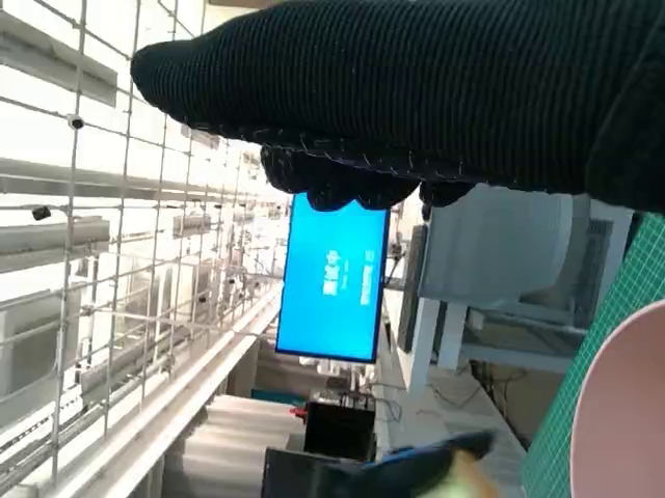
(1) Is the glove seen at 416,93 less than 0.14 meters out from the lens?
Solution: yes
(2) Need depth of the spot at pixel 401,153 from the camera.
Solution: Looks like 6.7 centimeters.
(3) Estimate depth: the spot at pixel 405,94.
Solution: Roughly 6.2 centimeters from the viewpoint.
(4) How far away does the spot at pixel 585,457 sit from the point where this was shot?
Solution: The depth is 24.0 centimeters.
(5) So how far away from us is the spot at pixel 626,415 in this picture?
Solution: 23.8 centimeters, roughly.
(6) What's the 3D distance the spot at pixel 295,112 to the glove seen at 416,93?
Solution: They're about 2.0 centimeters apart.
